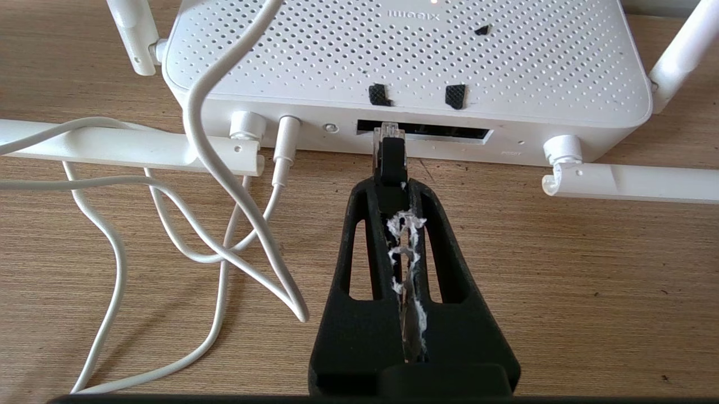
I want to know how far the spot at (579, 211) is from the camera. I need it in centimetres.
16.1 cm
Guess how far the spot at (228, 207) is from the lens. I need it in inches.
6.1 in
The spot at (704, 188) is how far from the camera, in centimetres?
14.1 cm
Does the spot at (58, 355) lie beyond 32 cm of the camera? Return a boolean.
false
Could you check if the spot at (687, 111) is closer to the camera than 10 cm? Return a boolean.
false
